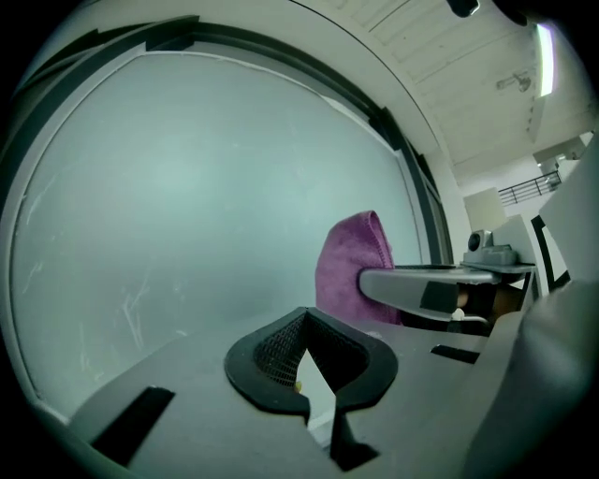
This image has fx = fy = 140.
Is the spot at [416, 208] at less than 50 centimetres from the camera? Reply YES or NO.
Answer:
NO
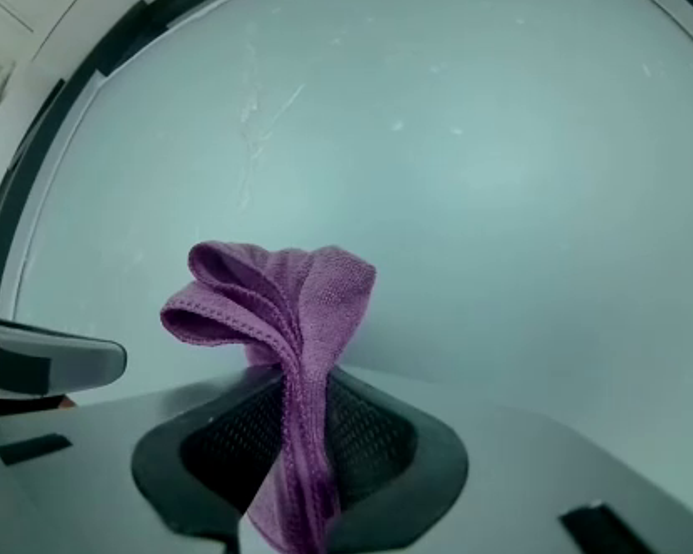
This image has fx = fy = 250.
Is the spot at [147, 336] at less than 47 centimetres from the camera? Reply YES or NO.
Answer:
YES
